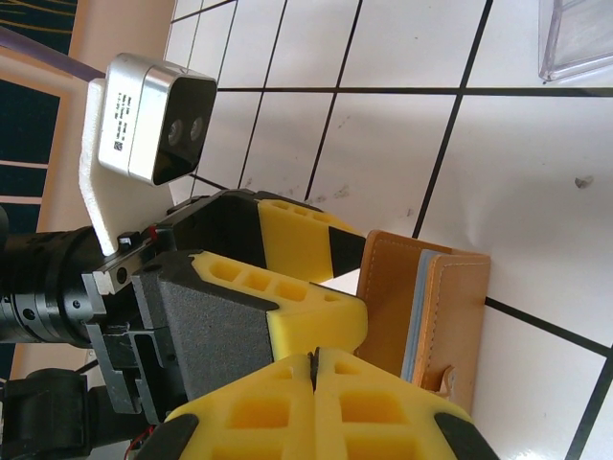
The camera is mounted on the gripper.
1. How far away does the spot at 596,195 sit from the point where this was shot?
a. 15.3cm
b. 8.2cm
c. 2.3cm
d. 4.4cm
a.
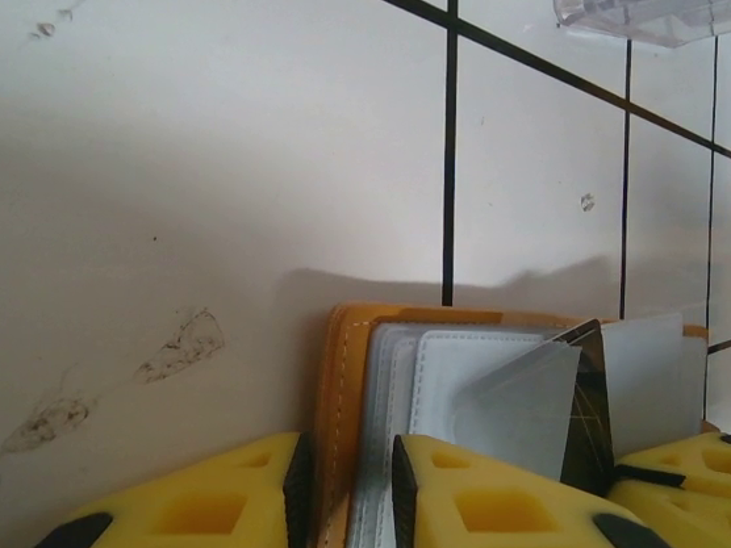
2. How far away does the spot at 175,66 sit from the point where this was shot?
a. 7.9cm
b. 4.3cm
a.
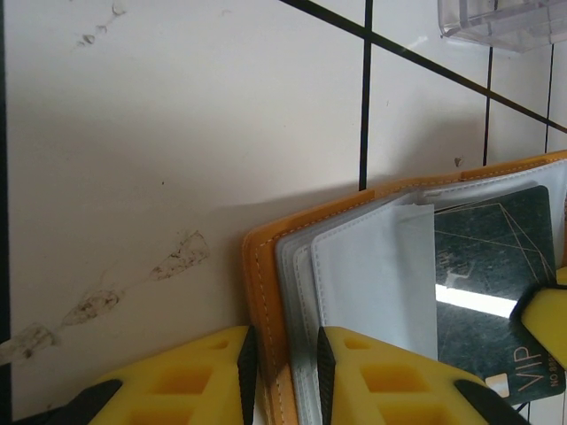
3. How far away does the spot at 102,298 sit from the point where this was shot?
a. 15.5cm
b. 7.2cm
b.
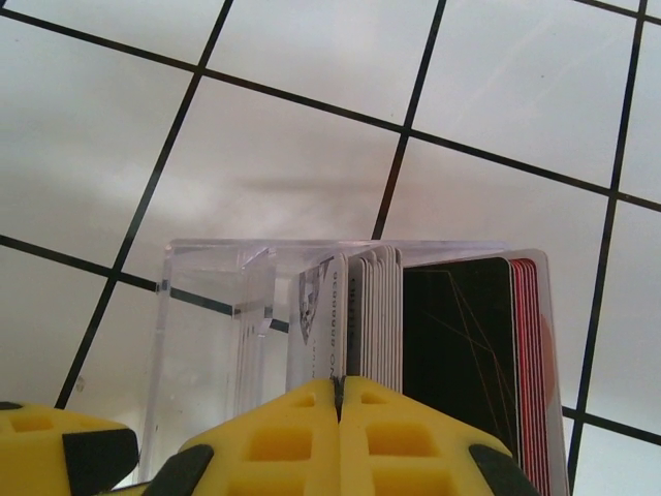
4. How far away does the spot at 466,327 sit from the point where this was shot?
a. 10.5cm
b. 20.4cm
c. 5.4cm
a.
